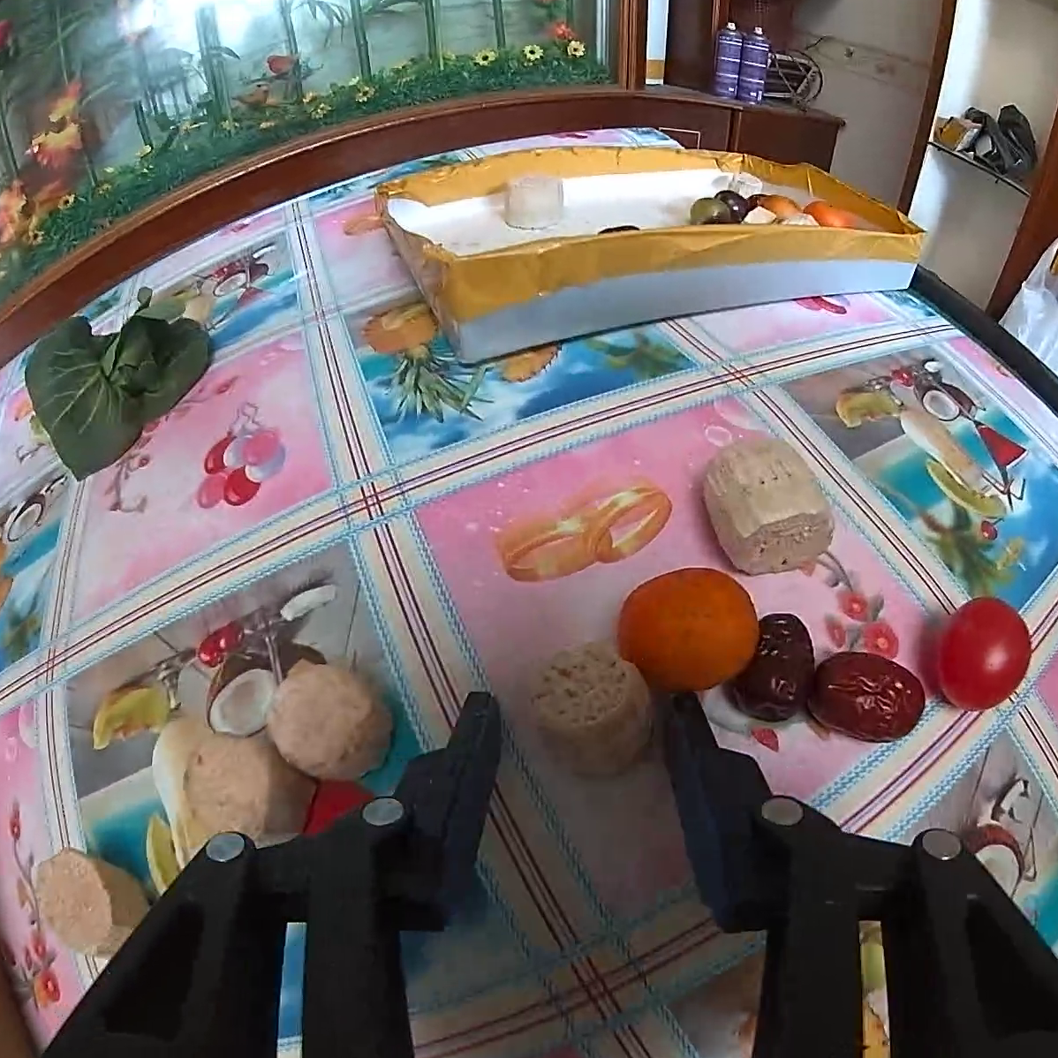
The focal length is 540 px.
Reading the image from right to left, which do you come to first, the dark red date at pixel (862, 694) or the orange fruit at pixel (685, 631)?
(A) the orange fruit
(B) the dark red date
(B) the dark red date
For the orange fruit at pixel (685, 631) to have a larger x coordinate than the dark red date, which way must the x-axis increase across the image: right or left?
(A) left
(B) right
(A) left
